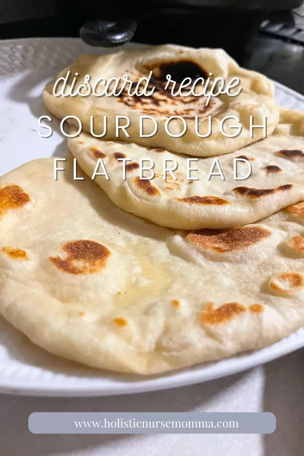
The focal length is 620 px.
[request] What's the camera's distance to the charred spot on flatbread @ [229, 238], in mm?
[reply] 364mm.
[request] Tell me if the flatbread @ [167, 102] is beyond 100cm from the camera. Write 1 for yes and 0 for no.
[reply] 0
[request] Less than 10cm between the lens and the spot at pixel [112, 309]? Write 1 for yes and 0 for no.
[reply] 0
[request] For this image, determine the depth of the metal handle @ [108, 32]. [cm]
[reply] Its depth is about 48.2cm.
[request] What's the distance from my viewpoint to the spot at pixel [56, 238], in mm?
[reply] Approximately 362mm.
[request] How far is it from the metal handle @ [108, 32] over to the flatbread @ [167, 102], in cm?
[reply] It comes to 7.3cm.
